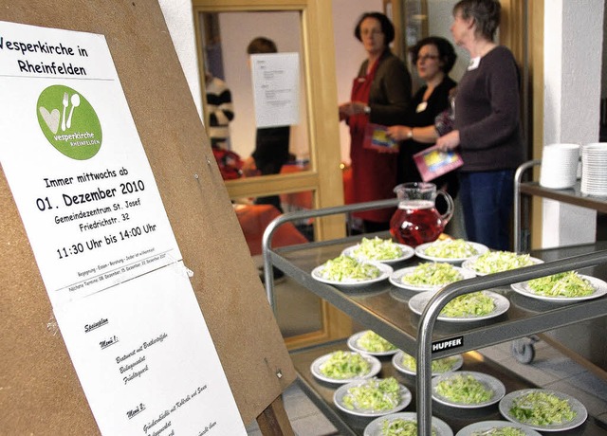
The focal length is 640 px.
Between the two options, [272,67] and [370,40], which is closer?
[272,67]

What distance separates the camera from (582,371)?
2771 millimetres

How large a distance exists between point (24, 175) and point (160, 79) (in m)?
0.39

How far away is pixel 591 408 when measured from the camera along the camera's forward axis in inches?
92.4

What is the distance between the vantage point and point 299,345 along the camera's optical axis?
9.87 feet

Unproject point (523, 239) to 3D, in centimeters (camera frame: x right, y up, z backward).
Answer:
(114, -11, -330)

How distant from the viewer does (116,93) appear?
98cm

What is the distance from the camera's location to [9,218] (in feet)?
2.57

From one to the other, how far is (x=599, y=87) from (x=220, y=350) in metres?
2.74

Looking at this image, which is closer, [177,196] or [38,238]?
[38,238]

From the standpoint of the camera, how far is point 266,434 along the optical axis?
1223mm

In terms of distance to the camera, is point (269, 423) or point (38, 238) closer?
point (38, 238)

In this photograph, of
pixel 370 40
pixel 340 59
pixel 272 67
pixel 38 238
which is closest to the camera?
pixel 38 238

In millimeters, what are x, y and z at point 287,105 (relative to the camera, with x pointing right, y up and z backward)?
(-71, 509, -2879)

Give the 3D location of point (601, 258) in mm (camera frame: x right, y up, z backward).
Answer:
(564, -76, -1203)

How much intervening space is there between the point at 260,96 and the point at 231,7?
39cm

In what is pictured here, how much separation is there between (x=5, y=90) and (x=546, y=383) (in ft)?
8.14

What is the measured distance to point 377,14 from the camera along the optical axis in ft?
12.0

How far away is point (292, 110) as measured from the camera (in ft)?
9.49

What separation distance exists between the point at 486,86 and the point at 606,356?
1298 millimetres

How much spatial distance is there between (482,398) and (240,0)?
1.87 meters

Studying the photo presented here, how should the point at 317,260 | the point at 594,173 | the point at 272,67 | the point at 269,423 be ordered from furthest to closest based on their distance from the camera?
the point at 272,67
the point at 594,173
the point at 317,260
the point at 269,423

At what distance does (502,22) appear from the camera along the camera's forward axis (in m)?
3.25
